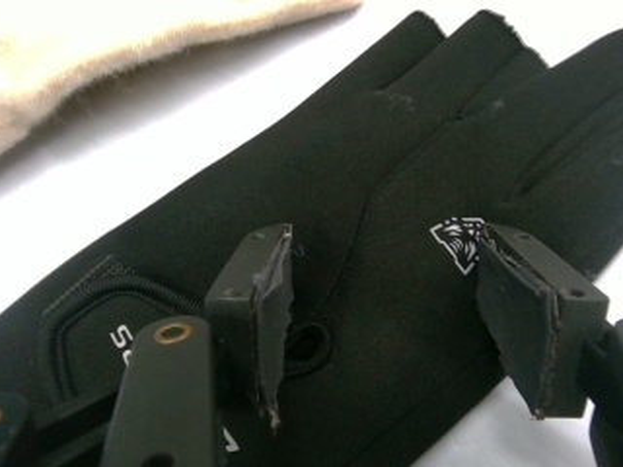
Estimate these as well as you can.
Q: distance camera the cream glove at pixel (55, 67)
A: 13.6 cm
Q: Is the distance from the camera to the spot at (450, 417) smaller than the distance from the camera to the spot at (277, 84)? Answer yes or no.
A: yes
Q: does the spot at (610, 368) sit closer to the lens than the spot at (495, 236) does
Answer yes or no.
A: yes
